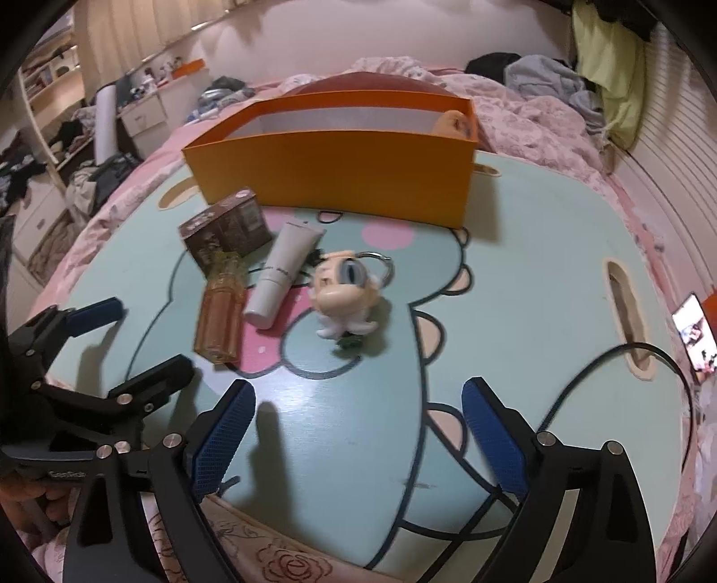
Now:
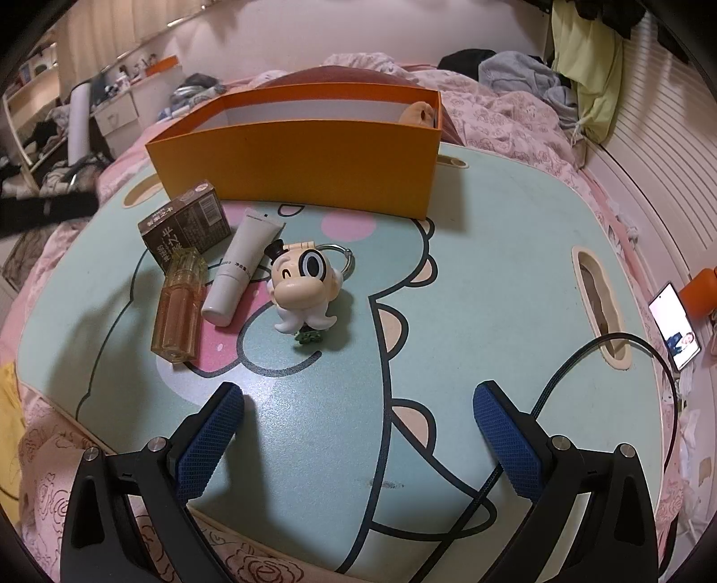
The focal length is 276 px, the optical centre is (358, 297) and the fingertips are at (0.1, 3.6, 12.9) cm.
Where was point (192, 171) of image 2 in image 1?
[229, 177]
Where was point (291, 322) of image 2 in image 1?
[332, 328]
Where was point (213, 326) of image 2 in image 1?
[255, 328]
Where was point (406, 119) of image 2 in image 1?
[441, 128]
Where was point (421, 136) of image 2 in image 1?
[457, 147]
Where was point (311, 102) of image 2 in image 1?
[345, 110]
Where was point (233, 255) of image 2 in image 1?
[275, 260]
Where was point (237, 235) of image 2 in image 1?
[278, 241]
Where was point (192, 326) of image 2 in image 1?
[234, 328]
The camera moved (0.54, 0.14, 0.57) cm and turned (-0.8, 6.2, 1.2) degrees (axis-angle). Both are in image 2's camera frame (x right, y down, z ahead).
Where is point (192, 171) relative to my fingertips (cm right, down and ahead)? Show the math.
Same point in image 1: (229, 177)
Lens distortion: too large to triangulate
Depth by eye ≈ 17.4 cm
Right of the camera ≈ -13.3 cm
Down from the camera ≈ -10.0 cm
Offset = (right, down, depth) - fingertips = (-13.3, -10.0, 17.4) - (0.1, 3.6, 12.9) = (-13.4, -13.6, 4.5) cm
Between the fingers? no
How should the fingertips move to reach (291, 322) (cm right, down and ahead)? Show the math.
Same point in image 1: (332, 328)
Lens distortion: too large to triangulate
Depth by eye ≈ 11.8 cm
Right of the camera = (x - centre x) × depth / focal length = (291 - 358) × 11.8 / 276 = -2.9 cm
Down from the camera = (y - centre y) × depth / focal length = (322 - 297) × 11.8 / 276 = 1.1 cm
Offset = (right, down, depth) - fingertips = (-2.9, 1.1, 11.8) - (0.1, 3.6, 12.9) = (-3.0, -2.5, -1.1) cm
Between the fingers? no
